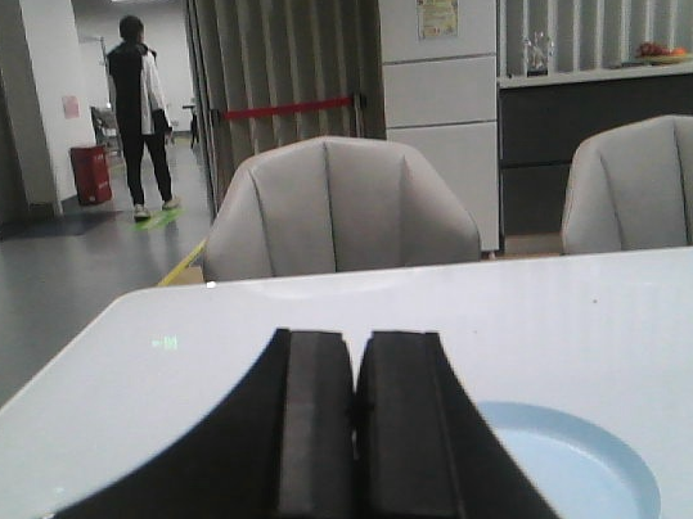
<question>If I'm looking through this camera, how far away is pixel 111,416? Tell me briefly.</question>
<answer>Pixel 111,416 has a depth from the camera of 57.7 centimetres.</answer>
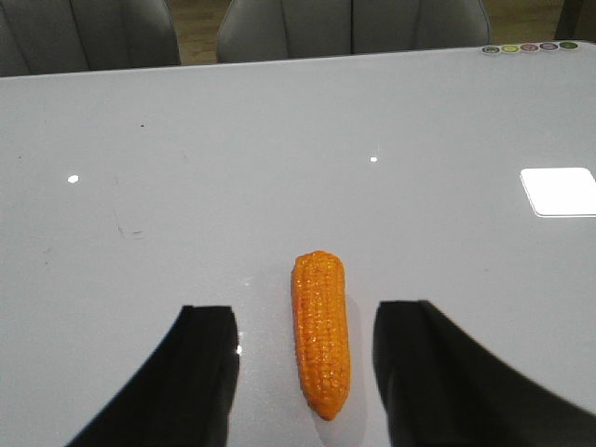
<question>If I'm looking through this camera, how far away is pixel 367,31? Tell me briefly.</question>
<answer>Pixel 367,31 has a depth from the camera of 89.0 centimetres.</answer>
